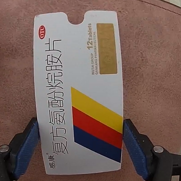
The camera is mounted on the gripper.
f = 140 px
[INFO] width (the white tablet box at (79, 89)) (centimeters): 6.6
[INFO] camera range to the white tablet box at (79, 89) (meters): 0.096
